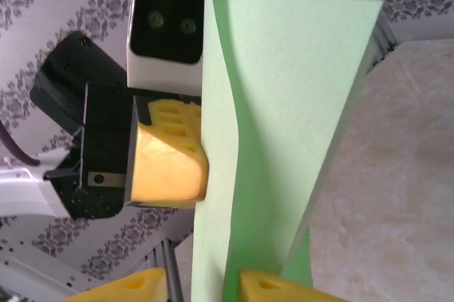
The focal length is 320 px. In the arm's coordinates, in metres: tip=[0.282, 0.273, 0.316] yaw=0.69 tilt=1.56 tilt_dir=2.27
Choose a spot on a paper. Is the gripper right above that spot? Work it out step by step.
Paper: pixel (286, 58)
Where the gripper would land: (219, 298)
Gap right in the image ~ 0.056 m
Gap up in the image ~ 0.014 m
Image right, in the arm's axes = (cos(yaw), sin(yaw)) = (cos(0.69), sin(0.69)) = (0.771, 0.637)
Image up, in the arm's axes = (-sin(yaw), cos(yaw)) = (-0.637, 0.771)
Move = gap right * image right + gap up * image up = 0.056 * (0.771, 0.637) + 0.014 * (-0.637, 0.771) = (0.034, 0.046) m
Goal = tip + move = (0.282, 0.273) + (0.034, 0.046) = (0.316, 0.319) m
Length of the move = sqrt(0.034**2 + 0.046**2) = 0.057 m
Lined up (within 0.02 m)? 0.057 >= 0.02, so no
